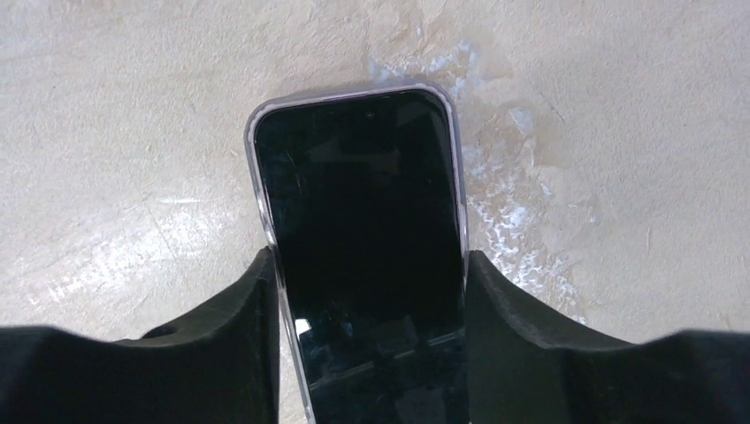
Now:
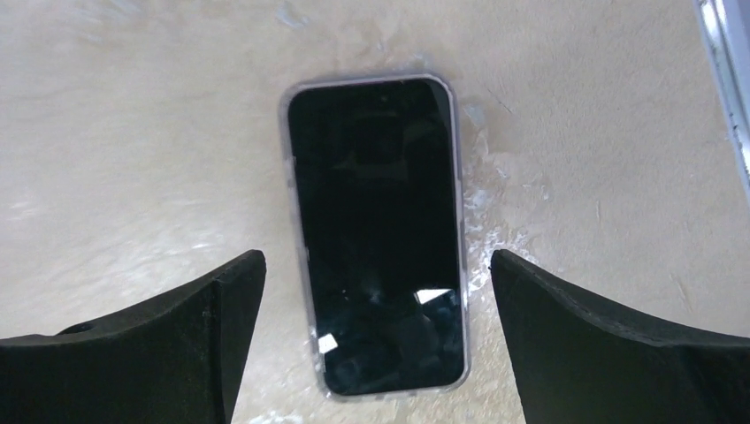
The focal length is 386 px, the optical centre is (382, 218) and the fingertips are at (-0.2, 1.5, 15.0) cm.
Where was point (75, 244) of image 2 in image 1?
[40, 240]
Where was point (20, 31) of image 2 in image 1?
out of view
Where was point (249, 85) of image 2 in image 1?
[262, 66]
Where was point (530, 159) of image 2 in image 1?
[579, 176]
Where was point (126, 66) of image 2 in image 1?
[112, 32]
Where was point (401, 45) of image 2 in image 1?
[444, 31]
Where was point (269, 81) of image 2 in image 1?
[285, 64]
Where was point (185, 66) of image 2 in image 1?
[184, 37]
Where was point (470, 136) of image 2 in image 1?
[514, 145]
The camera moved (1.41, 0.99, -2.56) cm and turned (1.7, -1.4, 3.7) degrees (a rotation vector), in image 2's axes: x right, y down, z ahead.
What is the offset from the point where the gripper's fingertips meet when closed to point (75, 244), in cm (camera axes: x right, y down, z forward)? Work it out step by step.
In image 1: (40, 240)
Lens distortion: small
With the camera's turn undone = (40, 240) rotated by (-1.7, 1.4, -3.7) degrees = (58, 272)
Disparity in y = 272 − 244 = 28 px
Pixels from centre = 272 − 218 = 54 px
Depth = (focal length × move down − pixels from centre × move ahead) ÷ disparity = (386 × 0.99 − 54 × (-2.56)) ÷ 28 = (382.14 − (-138.24)) ÷ 28 = 520.38 ÷ 28 = 18.6 cm
Right of the camera ≈ -15.0 cm
Down from the camera ≈ 1.3 cm
From the fingertips = (right, down, depth) − fingertips = (-15.0, 1.3, 18.6) − (-0.2, 1.5, 15.0) = (-14.8, -0.2, 3.6) cm
Between the fingers? no
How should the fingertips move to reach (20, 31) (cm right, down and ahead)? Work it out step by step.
In image 1: out of view, so can't triangulate
Estimated depth ≈ 16.0 cm
Right of the camera ≈ -15.2 cm
Down from the camera ≈ -7.9 cm
From the fingertips = (right, down, depth) − fingertips = (-15.2, -7.9, 16.0) − (-0.2, 1.5, 15.0) = (-15.0, -9.4, 1.0) cm
Between the fingers? no
